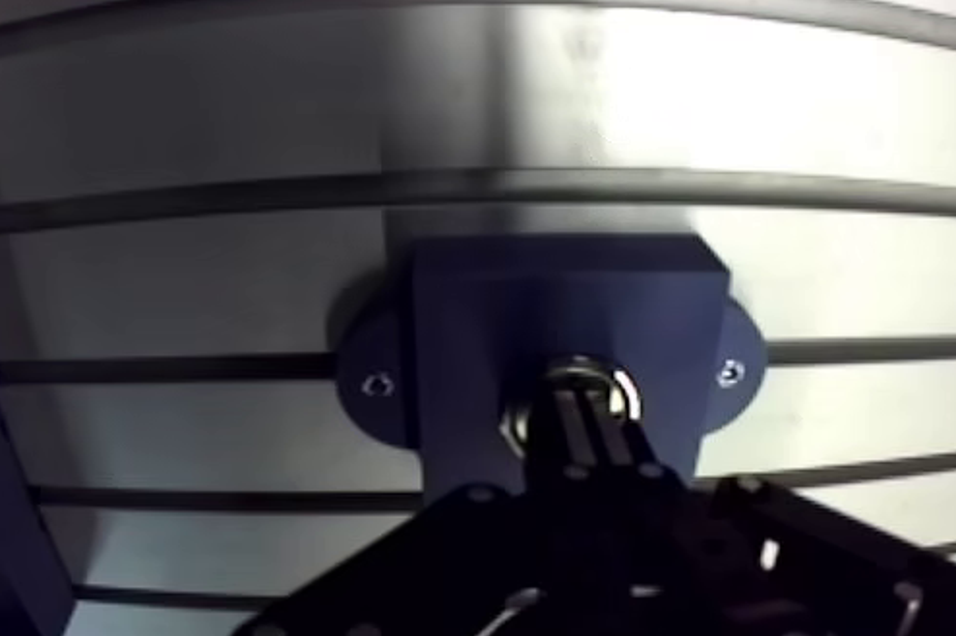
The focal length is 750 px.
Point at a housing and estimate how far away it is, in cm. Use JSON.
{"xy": [471, 318], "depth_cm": 17.1}
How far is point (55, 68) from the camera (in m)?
0.160
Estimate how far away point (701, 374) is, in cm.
17.9
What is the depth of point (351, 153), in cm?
17.4
